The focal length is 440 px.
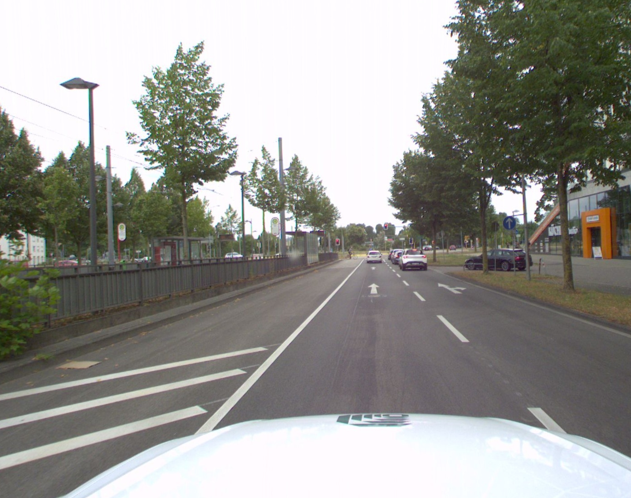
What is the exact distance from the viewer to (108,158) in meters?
30.5

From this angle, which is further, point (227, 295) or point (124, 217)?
point (124, 217)

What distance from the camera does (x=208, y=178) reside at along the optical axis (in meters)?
14.3

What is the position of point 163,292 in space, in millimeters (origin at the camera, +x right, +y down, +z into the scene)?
(-3720, 1077, 11605)

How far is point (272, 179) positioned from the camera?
25.0 meters

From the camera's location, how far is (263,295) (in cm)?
1598

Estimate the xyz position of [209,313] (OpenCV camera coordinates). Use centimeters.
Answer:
(-266, 164, 1177)

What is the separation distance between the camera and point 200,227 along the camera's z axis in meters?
44.8

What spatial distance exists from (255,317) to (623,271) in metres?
21.0

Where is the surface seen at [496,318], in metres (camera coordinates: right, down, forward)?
(4.01, 1.51, 9.29)

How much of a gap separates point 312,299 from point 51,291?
27.4 ft

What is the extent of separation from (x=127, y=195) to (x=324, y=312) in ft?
144

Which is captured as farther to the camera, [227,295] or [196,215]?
[196,215]

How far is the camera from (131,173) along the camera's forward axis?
5680 centimetres

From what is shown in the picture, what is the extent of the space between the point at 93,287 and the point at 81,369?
2781 mm

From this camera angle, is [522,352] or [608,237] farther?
[608,237]

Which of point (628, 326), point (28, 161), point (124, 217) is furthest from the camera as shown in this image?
point (124, 217)

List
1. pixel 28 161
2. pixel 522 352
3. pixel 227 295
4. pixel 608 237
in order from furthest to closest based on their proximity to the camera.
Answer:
1. pixel 28 161
2. pixel 608 237
3. pixel 227 295
4. pixel 522 352

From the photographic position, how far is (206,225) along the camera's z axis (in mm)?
45098

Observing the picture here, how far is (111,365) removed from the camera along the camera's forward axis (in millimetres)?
6452

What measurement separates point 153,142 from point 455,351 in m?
10.4

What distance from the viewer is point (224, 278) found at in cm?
1598

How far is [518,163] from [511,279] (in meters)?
5.98
